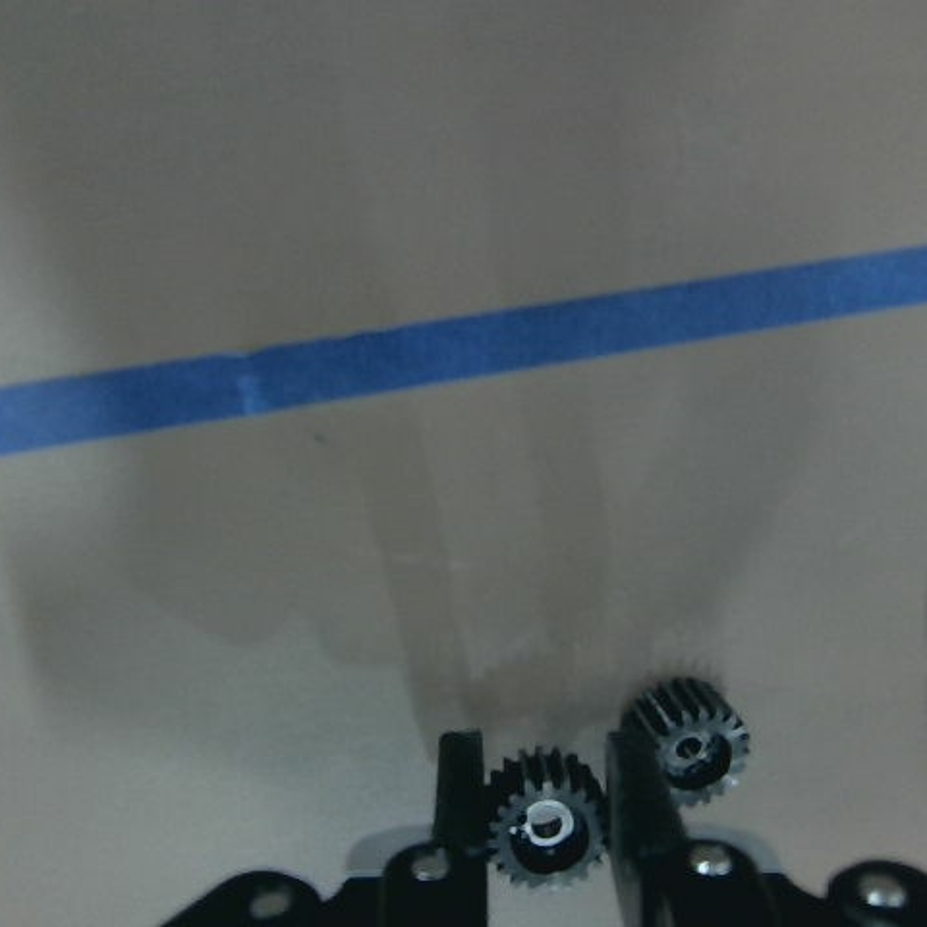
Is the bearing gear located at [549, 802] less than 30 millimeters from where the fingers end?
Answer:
yes
